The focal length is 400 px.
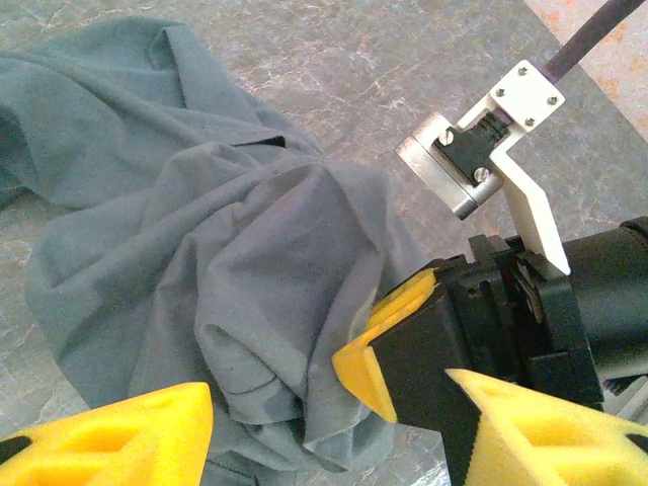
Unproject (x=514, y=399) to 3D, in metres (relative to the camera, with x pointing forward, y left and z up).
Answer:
(0.071, -0.035, -0.028)

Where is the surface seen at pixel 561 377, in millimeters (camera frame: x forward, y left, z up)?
(124, -76, -42)

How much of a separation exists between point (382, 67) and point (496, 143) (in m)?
0.330

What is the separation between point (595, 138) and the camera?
1.655 ft

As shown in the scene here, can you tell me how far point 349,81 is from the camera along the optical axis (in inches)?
16.11

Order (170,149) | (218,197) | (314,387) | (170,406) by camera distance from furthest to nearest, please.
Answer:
(170,149)
(218,197)
(314,387)
(170,406)

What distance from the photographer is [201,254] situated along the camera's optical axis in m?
0.195

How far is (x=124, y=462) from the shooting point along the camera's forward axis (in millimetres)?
61

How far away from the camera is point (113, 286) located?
20.6 cm

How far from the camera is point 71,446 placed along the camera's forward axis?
0.224 ft

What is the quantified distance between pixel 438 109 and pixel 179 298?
352 mm

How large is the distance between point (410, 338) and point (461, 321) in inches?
0.78

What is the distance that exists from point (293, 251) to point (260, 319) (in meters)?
0.035

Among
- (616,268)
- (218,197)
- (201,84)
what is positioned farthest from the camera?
(201,84)

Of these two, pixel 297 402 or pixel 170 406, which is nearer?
pixel 170 406

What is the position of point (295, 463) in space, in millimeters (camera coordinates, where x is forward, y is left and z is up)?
(200, 12, -111)

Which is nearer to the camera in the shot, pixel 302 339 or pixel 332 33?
pixel 302 339

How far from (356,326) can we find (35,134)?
0.220 m

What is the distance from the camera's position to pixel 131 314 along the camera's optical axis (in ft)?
0.719

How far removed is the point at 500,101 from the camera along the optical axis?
13.9cm

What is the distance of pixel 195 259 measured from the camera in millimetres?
201

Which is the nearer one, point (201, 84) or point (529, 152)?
point (201, 84)

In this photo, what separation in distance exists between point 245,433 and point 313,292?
0.251 ft
